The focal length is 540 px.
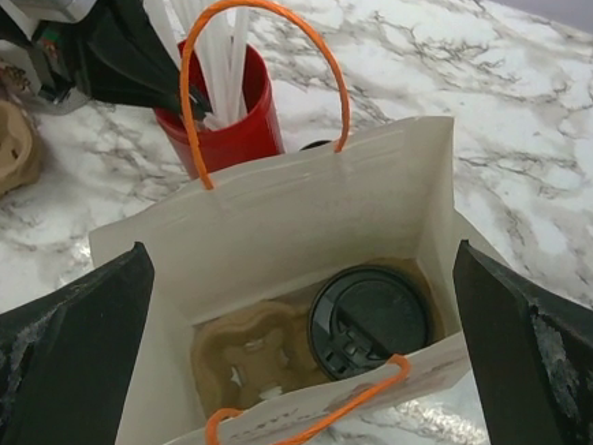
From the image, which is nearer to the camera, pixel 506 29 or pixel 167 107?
pixel 167 107

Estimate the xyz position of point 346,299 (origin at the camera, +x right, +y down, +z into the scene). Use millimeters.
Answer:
(36, 54, 382)

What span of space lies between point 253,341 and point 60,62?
0.295 meters

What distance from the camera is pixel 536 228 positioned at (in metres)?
0.541

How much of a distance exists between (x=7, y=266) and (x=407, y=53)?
50.9 centimetres

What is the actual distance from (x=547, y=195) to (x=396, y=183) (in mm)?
290

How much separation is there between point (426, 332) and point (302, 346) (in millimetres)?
147

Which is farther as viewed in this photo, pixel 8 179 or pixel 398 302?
pixel 8 179

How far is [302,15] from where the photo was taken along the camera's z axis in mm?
676

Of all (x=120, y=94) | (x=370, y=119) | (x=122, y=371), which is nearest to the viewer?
(x=122, y=371)

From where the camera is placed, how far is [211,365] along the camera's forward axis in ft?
1.553

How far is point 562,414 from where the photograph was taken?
0.083m

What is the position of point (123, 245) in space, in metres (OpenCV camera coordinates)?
(-0.092, 0.012, 0.292)

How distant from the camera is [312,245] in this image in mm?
396

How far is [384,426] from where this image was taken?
0.483m

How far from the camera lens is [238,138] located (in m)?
0.464

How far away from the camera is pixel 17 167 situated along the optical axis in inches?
21.69

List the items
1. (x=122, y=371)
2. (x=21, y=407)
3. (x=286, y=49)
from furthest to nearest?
(x=286, y=49) → (x=122, y=371) → (x=21, y=407)

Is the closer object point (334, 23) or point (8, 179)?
point (8, 179)

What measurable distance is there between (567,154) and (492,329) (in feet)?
1.735

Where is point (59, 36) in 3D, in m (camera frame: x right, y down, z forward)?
(-0.125, -0.099, 0.283)

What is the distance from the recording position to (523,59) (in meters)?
0.624

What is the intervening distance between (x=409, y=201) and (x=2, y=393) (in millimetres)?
312
